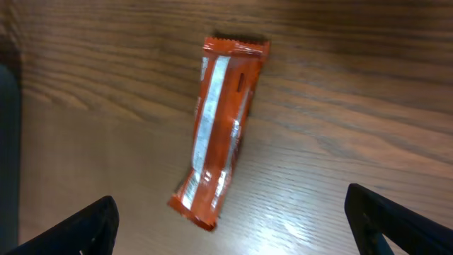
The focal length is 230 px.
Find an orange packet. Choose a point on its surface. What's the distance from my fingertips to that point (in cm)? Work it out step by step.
Where the fingertips would meet: at (223, 211), depth ≈ 9.5 cm
Orange packet: at (235, 57), depth ≈ 17.6 cm
Forward = object depth - fingertip depth = 17.6 - 9.5 = 8.1 cm
Right of the fingertips ≈ 0.9 cm
Down from the fingertips ≈ -8.8 cm
Distance = √(forward² + right² + down²) = √(8.1² + 0.9² + (-8.8)²) = 12.0 cm
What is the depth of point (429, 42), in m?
0.15
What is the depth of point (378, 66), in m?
0.16
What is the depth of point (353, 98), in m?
0.17
